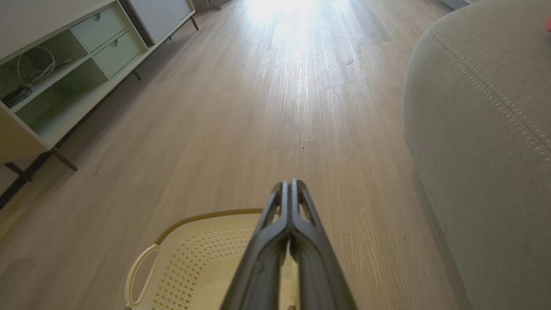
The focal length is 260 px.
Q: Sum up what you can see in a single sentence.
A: My gripper is held over a cream perforated basket on a wood-look floor, with a low cabinet on the left and a grey upholstered piece of furniture on the right.
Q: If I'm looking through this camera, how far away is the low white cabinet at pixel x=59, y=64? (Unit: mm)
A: 1329 mm
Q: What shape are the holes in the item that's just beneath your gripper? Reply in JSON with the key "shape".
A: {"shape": "round"}
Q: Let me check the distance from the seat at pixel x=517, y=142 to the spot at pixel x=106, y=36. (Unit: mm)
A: 1829 mm
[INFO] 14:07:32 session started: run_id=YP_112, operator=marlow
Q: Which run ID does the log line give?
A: YP_112
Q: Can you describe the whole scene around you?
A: I'm in a room with a light brown wood-look floor that is brightly lit at the far end. A low cabinet with drawers and open shelves stands on thin dark legs to the left, with a white cable on one shelf, and a stitched grey upholstered piece is on the right. A cream basket with a handle sits on the floor below my gripper.
